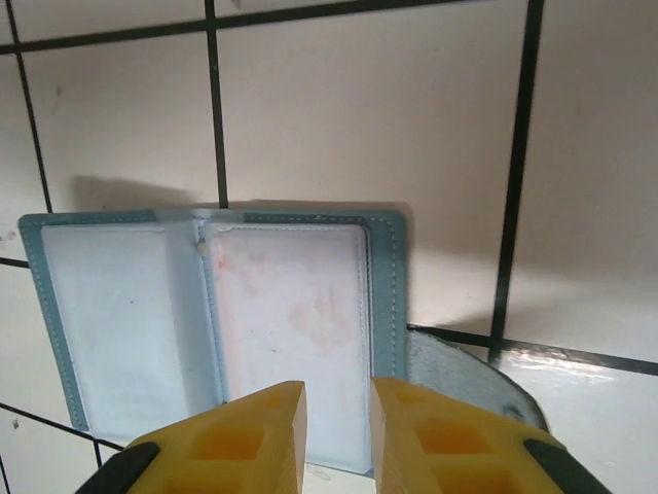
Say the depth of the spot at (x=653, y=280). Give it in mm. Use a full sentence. The spot at (x=653, y=280) lies at roughly 108 millimetres from the camera.
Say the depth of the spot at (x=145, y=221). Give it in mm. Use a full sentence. The spot at (x=145, y=221) lies at roughly 157 millimetres from the camera.
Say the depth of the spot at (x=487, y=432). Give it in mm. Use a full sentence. The spot at (x=487, y=432) lies at roughly 65 millimetres from the camera.
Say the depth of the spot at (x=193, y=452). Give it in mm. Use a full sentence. The spot at (x=193, y=452) lies at roughly 63 millimetres from the camera.
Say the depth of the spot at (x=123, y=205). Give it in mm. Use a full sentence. The spot at (x=123, y=205) lies at roughly 173 millimetres from the camera.
